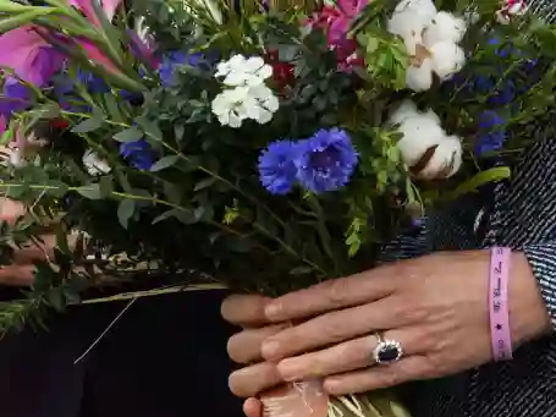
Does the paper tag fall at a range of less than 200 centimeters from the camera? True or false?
true
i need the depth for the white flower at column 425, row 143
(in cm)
80.3
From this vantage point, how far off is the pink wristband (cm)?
87.9
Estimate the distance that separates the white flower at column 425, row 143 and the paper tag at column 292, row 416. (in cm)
19.5
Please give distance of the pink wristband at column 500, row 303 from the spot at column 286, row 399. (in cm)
14.1
